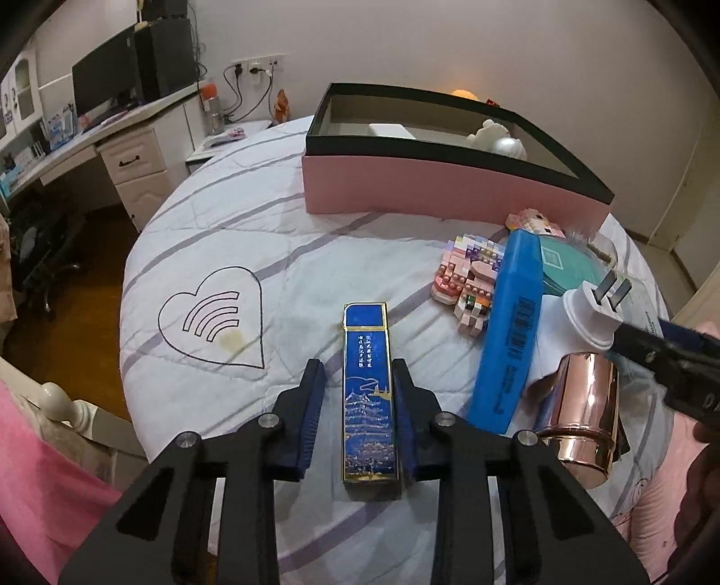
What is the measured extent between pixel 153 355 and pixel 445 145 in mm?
213

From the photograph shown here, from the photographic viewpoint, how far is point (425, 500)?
85 mm

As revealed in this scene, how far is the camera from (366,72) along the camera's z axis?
0.962 meters

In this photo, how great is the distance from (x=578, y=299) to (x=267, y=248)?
0.571 ft

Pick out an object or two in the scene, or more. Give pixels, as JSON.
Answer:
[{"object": "copper cup", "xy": [581, 419]}]

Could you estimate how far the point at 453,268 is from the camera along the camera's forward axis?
0.142 meters

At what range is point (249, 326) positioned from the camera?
0.432ft

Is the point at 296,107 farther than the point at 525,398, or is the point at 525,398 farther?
the point at 296,107

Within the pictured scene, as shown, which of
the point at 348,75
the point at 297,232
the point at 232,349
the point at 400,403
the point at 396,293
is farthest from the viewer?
the point at 348,75

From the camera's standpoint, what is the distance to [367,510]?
3.29 inches

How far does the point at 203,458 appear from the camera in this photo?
6.1 cm

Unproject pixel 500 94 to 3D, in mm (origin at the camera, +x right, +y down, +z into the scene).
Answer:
(756, -1034, 991)

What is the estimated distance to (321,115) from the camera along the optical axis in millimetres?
216

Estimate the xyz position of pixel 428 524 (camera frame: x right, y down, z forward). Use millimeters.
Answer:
(30, 90, 79)

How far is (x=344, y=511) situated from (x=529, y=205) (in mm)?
234

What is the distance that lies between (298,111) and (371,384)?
4.525 ft

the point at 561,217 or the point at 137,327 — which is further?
the point at 561,217

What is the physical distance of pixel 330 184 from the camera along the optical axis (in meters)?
0.176
